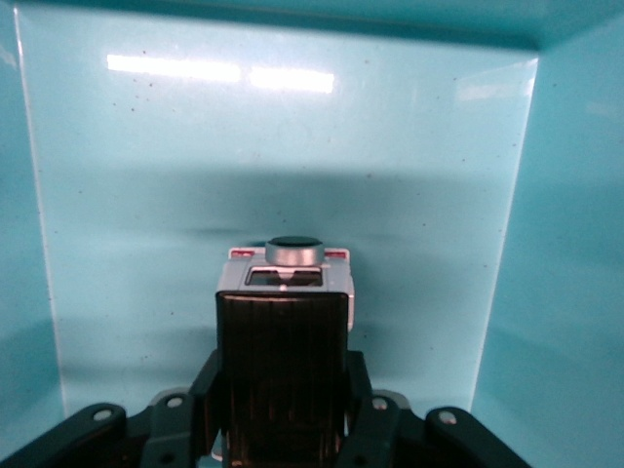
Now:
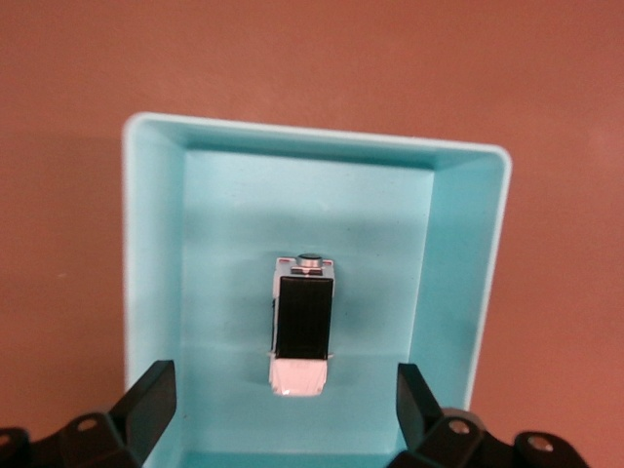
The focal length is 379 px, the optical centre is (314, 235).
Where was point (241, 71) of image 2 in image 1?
out of view
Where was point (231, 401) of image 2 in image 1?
out of view
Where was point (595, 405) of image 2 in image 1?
out of view
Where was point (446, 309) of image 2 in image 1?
[580, 336]
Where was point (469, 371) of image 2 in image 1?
out of view
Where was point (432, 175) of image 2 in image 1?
[534, 60]
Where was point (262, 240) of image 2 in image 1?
[199, 201]
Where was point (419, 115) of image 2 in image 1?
out of view
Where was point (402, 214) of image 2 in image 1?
[471, 145]
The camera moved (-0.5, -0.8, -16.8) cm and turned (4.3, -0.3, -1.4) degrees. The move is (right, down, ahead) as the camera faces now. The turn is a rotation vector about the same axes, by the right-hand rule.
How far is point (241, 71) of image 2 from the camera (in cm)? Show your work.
Same point in image 1: out of view, so can't triangulate
Depth by eye ≈ 31.3 cm
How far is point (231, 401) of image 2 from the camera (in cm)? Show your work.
Same point in image 1: out of view, so can't triangulate
Depth by eye ≈ 36.5 cm
